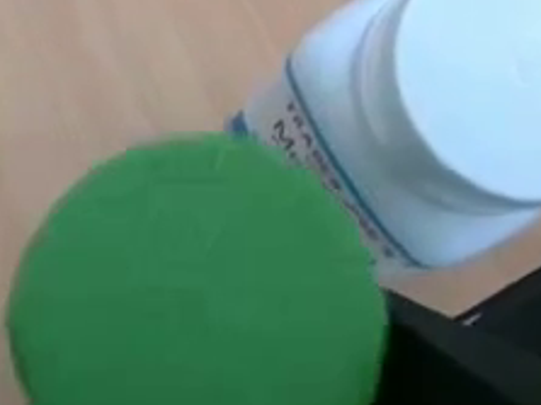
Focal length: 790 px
Operator: Tell me whether the surface at 173,338 is closer to the camera than the surface at 493,146.
Robot: Yes.
Operator: Tell me whether the surface at 389,183 is closer to the camera than the surface at 238,350.
Robot: No.
Operator: Tell me whether the surface at 408,30 is closer to the camera than the surface at 423,284.
Robot: Yes.
Operator: What distance separates the surface at 319,204 from the camera? Reply in plain English.
Robot: Roughly 9.4 cm from the viewpoint.
Operator: Estimate how far the surface at 319,204 lies from the surface at 493,146 in the physical scene. Reply in plain English.
Robot: I'd say 3.7 cm.
